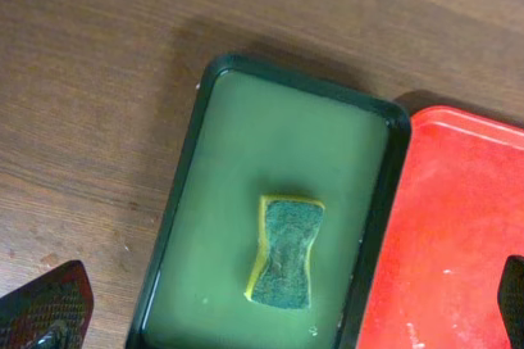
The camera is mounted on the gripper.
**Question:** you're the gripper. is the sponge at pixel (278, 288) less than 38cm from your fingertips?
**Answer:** yes

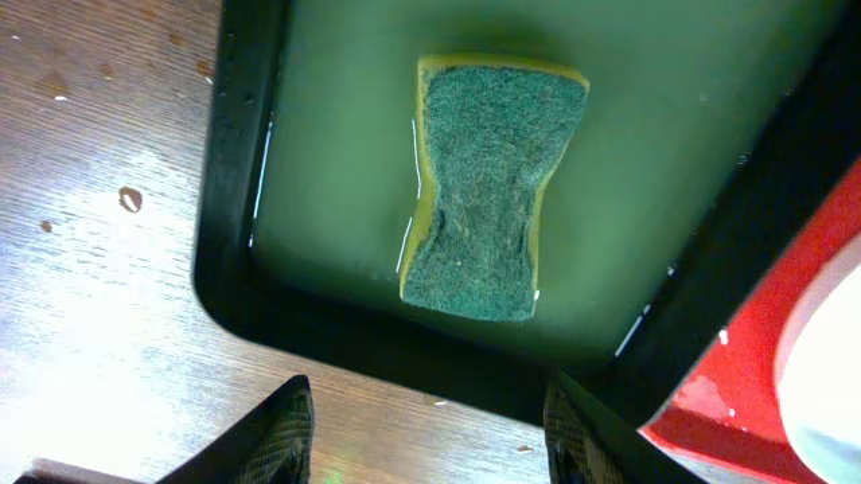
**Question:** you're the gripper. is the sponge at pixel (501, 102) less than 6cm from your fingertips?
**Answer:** no

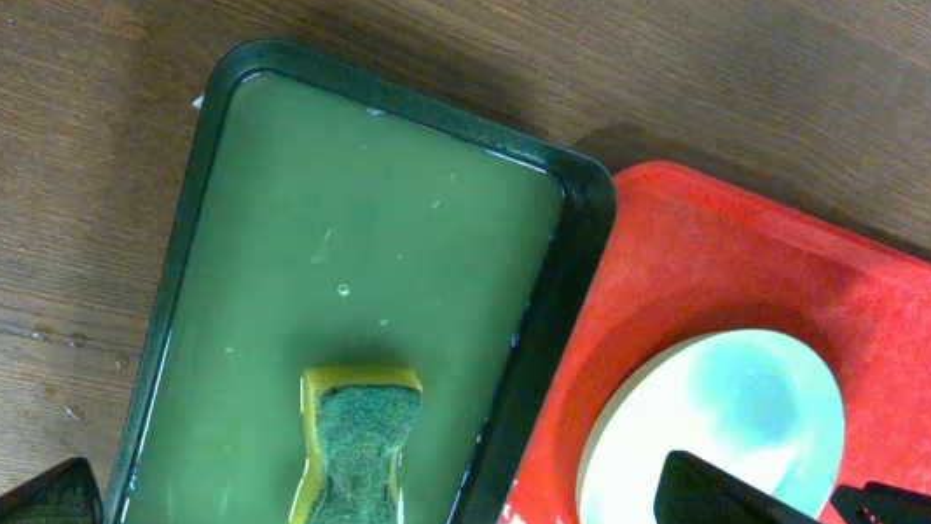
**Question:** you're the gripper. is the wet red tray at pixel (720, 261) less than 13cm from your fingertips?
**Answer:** no

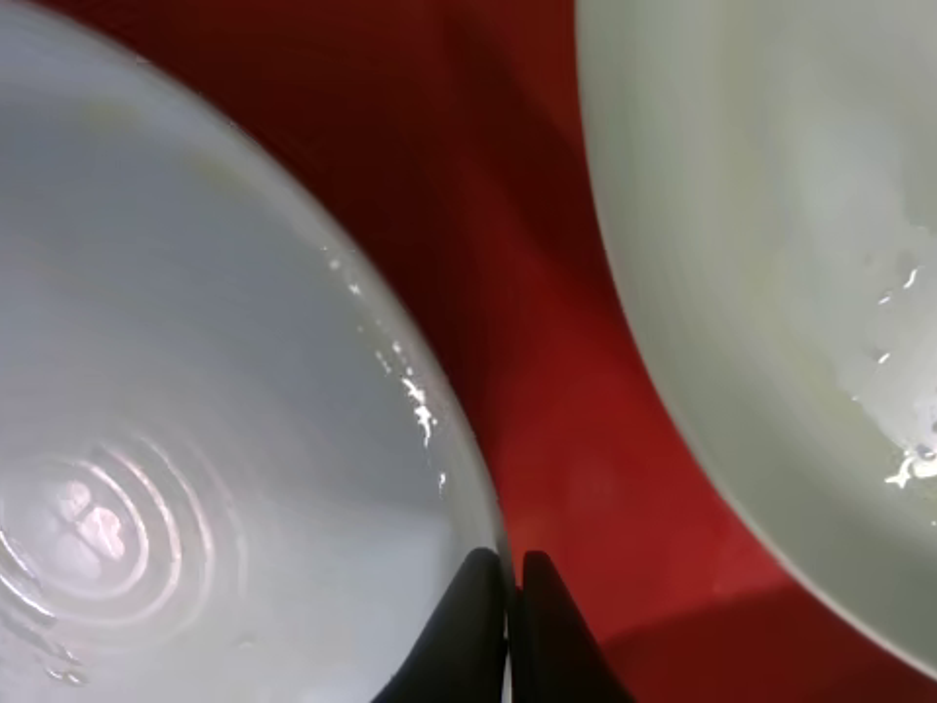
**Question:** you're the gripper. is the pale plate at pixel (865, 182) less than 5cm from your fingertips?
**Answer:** no

